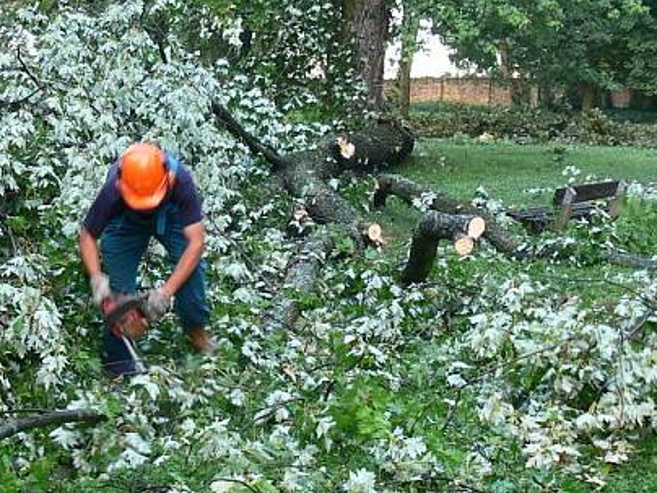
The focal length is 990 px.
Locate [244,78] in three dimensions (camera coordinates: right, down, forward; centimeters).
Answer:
(-75, -149, 873)

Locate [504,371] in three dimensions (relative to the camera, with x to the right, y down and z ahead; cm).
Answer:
(86, 61, 490)

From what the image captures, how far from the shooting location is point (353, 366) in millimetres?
5194

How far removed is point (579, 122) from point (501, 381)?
1755 cm

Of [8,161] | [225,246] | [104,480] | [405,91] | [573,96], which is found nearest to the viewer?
[104,480]

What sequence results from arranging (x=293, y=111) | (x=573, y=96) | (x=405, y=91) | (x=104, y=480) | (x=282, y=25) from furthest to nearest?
(x=573, y=96), (x=405, y=91), (x=282, y=25), (x=293, y=111), (x=104, y=480)

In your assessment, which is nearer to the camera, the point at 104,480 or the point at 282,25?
the point at 104,480

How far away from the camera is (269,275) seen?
21.5 feet

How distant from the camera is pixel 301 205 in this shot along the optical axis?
25.9 feet

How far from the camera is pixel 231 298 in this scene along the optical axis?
5.84 metres

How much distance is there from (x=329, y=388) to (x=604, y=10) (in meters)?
10.6

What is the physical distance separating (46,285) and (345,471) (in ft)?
5.56

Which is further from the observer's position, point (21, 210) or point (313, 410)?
point (21, 210)

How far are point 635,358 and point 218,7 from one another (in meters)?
8.23

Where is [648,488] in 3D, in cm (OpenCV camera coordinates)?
(126, 96, 399)

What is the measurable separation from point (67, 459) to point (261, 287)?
2.41 metres

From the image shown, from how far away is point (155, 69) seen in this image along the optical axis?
691 centimetres

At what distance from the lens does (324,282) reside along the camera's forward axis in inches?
265

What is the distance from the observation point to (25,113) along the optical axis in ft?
18.7

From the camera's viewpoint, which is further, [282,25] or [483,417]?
[282,25]

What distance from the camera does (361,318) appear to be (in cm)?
606

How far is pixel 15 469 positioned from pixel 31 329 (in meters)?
0.64

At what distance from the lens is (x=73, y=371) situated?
4.52 m
